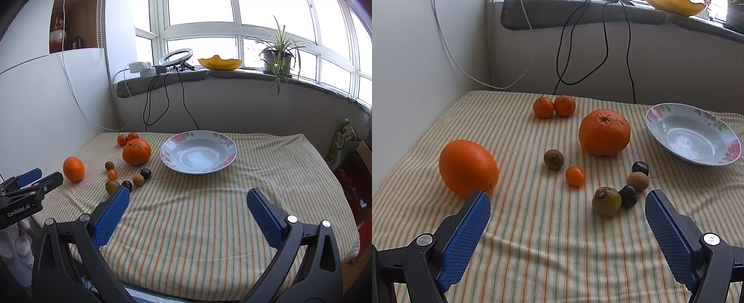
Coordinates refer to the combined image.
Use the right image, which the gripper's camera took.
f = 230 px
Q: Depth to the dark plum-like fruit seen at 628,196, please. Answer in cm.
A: 24.5 centimeters from the camera.
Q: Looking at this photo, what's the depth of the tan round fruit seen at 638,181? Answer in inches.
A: 10.4 inches from the camera.
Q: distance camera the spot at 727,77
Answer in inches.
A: The depth is 20.3 inches.
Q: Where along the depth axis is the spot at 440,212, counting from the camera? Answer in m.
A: I'd estimate 0.236 meters.
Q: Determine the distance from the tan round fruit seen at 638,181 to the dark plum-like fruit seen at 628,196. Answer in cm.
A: The distance is about 2.9 centimeters.
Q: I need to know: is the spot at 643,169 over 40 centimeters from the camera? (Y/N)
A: N.
